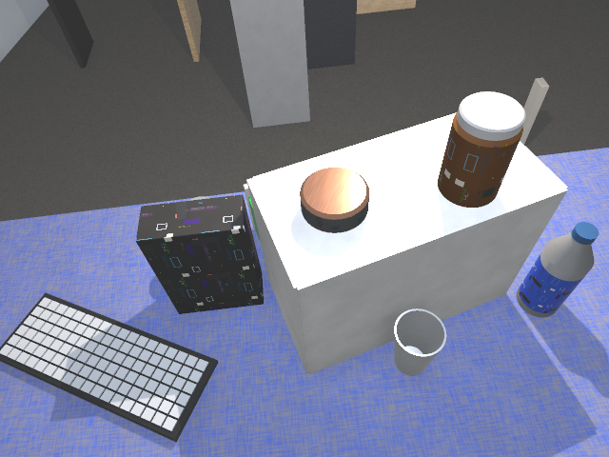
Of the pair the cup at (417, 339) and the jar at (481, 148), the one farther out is the cup.
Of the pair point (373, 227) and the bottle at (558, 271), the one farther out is the bottle at (558, 271).
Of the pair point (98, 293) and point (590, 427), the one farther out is point (98, 293).
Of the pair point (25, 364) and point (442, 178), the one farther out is point (25, 364).
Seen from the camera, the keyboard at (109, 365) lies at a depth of 73.2 centimetres.
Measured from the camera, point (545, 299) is 71.6 centimetres away.
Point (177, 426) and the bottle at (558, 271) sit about 60.2 centimetres from each other.
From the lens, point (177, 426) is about 67.1 centimetres away.
